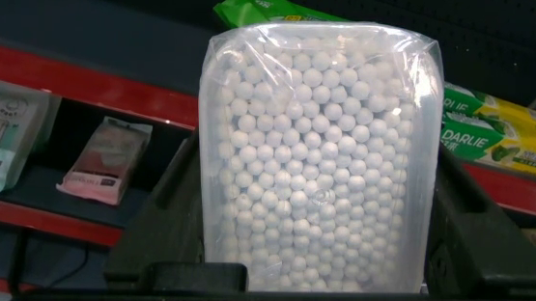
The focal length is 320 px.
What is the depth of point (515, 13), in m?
0.545
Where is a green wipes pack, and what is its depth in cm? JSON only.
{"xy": [250, 8], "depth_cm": 29.7}
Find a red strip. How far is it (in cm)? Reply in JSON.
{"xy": [8, 65], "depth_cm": 34.4}
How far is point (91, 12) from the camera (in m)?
0.418
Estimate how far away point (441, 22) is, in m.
0.562
